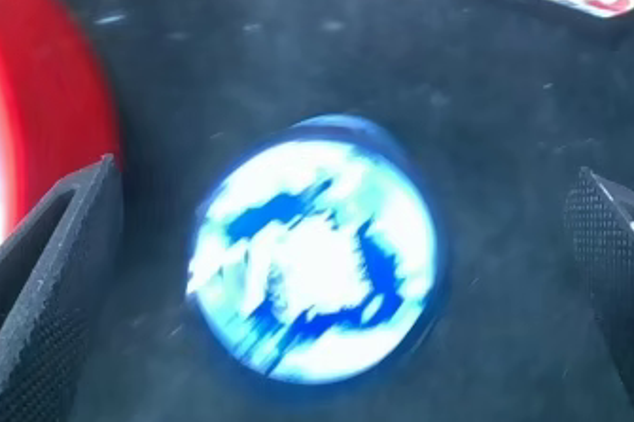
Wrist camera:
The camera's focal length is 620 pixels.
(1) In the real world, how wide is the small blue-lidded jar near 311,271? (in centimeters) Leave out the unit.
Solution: 4
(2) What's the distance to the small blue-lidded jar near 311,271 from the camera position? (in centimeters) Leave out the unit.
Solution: 10
